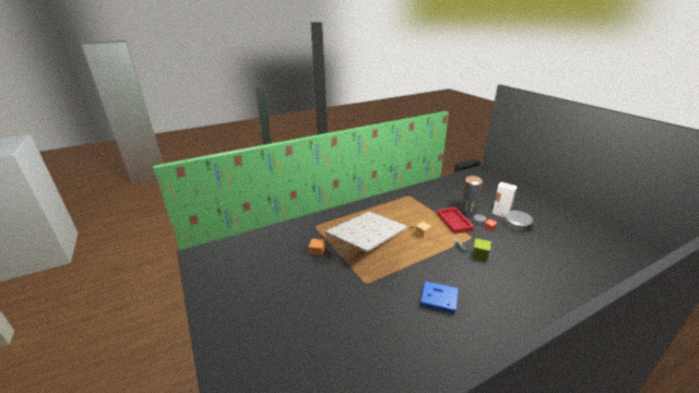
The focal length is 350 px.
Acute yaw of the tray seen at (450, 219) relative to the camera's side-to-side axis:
76 degrees
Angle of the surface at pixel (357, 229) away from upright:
79 degrees
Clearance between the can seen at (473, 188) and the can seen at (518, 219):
8.9cm
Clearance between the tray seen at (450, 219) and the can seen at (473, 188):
1.5cm
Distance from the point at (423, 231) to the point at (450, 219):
14.4cm
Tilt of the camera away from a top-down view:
60 degrees
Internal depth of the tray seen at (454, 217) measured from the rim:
1.3cm
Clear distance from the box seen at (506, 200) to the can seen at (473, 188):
5.8cm
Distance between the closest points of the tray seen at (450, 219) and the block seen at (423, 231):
7.1cm
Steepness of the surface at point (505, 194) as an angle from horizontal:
90 degrees
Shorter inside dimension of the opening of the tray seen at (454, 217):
5.5cm
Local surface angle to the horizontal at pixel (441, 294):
3 degrees
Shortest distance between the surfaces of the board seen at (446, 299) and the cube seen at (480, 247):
15.6cm
